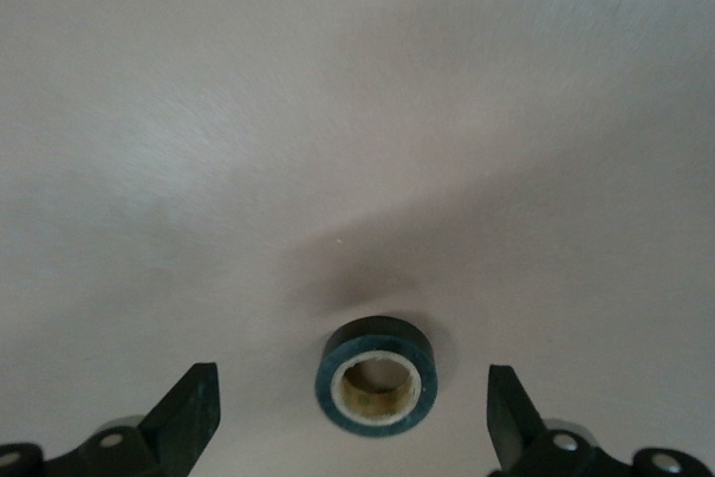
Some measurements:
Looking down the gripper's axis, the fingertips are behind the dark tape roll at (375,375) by 4.9 centimetres.
